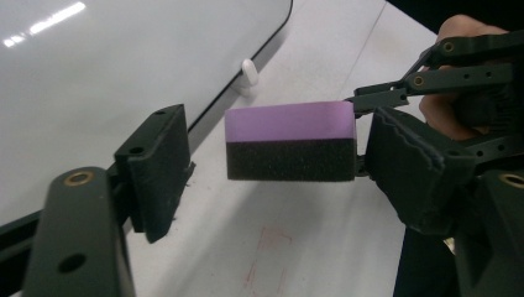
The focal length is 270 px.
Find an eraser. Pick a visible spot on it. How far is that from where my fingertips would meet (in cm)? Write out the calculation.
Where the fingertips would meet: at (273, 137), depth: about 10.8 cm
Eraser: at (291, 142), depth: about 12.6 cm
Ahead = object depth - fingertip depth = 12.6 - 10.8 = 1.8 cm
Right of the fingertips: about 0.9 cm
Down from the fingertips: about 0.2 cm
Straight-line distance = sqrt(ahead^2 + right^2 + down^2) = sqrt(1.8^2 + 0.9^2 + 0.2^2) = 2.0 cm
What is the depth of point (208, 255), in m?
0.18
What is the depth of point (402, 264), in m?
0.22
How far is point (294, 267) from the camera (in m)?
0.19
